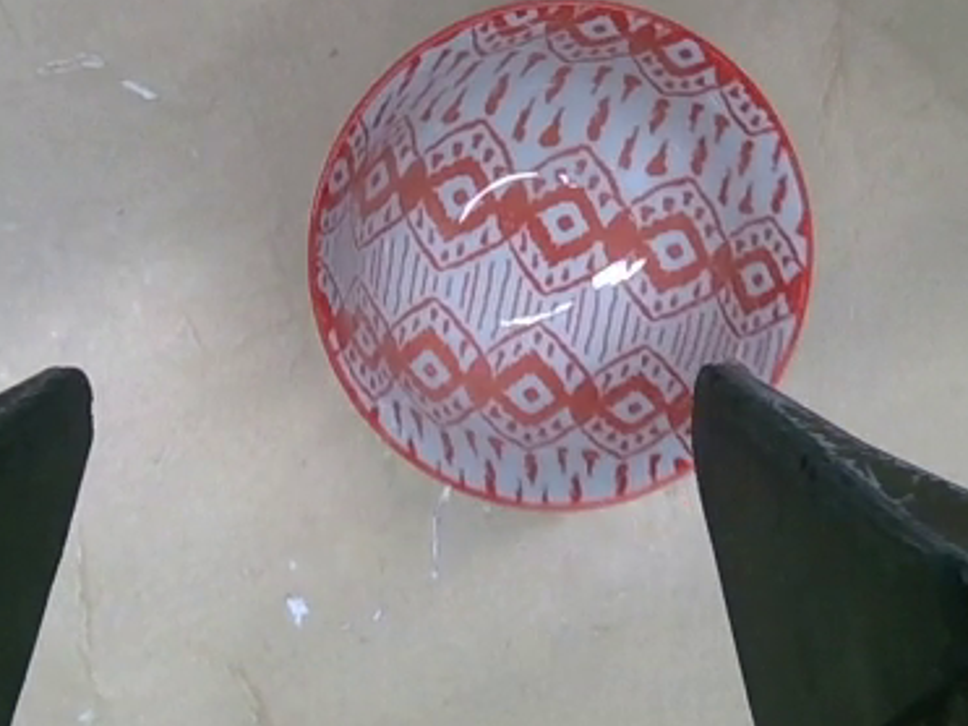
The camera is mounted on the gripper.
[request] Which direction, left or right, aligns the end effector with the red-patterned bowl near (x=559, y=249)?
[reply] right
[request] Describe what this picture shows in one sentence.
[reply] A shiny bowl with a red and white pattern sits on a scuffed beige surface, with two dark gripper fingers at the left and right edges.
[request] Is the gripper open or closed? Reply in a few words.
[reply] The gripper is open.
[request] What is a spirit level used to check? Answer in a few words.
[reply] Whether a surface is level
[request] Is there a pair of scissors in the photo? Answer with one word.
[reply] No
